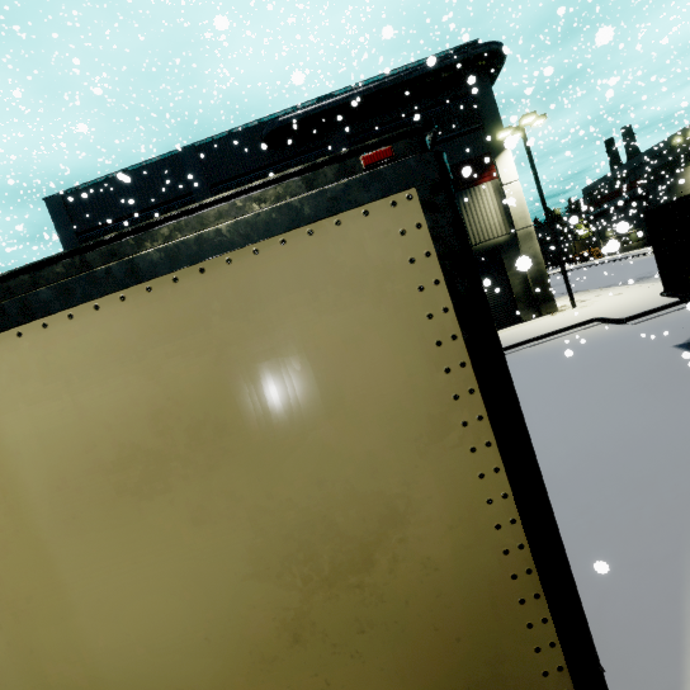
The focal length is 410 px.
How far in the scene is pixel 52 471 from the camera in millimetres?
1862

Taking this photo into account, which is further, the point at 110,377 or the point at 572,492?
the point at 572,492

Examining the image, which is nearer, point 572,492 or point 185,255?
point 185,255

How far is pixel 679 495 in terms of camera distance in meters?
4.84

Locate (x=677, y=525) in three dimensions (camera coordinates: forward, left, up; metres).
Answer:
(4.38, -3.78, -2.05)

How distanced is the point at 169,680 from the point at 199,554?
63cm

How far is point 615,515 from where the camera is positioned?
16.1 ft

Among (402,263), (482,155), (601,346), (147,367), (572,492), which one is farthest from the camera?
(482,155)

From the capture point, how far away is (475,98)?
21224 mm

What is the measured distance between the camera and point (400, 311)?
5.51 ft

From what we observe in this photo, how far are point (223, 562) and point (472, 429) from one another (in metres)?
1.25

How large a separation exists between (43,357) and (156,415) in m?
0.54

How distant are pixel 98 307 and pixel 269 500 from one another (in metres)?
1.10

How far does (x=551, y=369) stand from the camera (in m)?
12.2

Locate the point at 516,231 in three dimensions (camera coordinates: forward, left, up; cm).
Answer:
(2152, -936, 616)

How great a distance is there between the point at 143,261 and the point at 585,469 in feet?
22.3

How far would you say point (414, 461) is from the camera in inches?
68.0

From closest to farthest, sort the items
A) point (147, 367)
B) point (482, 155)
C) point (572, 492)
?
1. point (147, 367)
2. point (572, 492)
3. point (482, 155)

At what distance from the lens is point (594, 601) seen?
12.6 feet

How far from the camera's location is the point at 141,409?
1806 millimetres

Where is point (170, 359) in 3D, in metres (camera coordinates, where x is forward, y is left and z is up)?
(1.78, 0.74, -0.06)

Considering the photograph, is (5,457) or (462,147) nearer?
(5,457)

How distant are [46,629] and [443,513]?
6.19 ft
